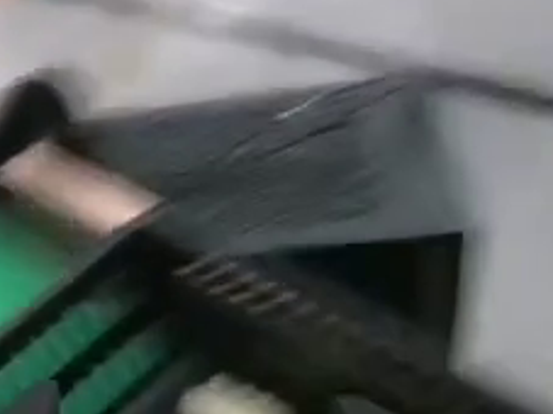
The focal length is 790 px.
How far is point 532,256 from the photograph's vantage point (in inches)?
56.13

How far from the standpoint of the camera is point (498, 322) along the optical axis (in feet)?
4.342

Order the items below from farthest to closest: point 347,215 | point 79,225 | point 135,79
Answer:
1. point 135,79
2. point 347,215
3. point 79,225

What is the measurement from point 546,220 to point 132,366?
1.345 metres

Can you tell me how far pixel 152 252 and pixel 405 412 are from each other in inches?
3.33

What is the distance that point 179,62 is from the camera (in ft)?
6.625

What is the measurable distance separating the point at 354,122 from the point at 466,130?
97.3 cm

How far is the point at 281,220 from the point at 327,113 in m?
0.152

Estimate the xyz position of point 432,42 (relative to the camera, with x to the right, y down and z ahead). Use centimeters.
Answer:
(33.6, -36.5, 193.6)

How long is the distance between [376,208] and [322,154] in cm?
8.8

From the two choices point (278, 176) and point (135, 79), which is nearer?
point (278, 176)

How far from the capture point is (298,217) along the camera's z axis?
696 millimetres

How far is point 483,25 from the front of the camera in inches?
77.40

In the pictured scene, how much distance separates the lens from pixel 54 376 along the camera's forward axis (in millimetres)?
218

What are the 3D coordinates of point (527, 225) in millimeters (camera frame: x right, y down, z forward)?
(423, 37, 1483)

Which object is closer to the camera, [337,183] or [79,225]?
[79,225]

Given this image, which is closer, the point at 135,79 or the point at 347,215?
the point at 347,215

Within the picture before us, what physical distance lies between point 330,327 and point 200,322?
1.99 inches

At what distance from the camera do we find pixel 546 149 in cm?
163.1

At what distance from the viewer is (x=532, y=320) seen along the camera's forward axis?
4.335ft

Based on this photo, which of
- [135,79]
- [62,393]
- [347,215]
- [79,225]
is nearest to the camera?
[62,393]

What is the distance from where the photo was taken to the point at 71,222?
0.985 feet

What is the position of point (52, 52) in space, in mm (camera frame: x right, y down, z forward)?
(-618, -427, 2151)
